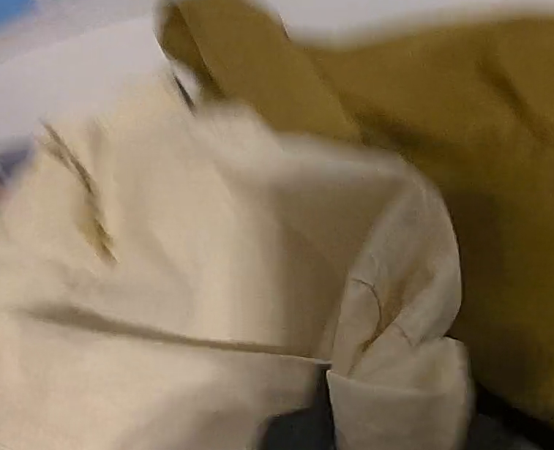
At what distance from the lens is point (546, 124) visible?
162 millimetres

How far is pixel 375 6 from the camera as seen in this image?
202mm

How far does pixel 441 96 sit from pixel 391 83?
0.024m

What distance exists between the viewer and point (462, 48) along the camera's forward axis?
0.615 ft

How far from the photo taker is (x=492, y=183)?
0.167m

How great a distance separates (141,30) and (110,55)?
3.7 centimetres

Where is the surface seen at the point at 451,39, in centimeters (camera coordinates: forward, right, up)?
(19.1, 7.7, 9.0)

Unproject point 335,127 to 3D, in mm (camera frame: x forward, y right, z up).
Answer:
(188, 24, 41)

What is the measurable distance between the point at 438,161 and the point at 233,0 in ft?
0.417

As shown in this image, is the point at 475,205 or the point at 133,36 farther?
the point at 133,36

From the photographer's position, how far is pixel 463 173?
0.173 meters

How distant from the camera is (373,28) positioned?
211 millimetres

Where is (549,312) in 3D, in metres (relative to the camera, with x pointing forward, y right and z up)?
(0.143, 0.100, -0.031)

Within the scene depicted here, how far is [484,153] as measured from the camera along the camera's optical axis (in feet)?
0.558

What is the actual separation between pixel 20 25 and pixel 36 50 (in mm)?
25

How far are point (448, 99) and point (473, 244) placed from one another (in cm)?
6.5

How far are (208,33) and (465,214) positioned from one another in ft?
0.471

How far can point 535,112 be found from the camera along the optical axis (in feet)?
0.542

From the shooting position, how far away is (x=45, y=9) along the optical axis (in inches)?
10.43
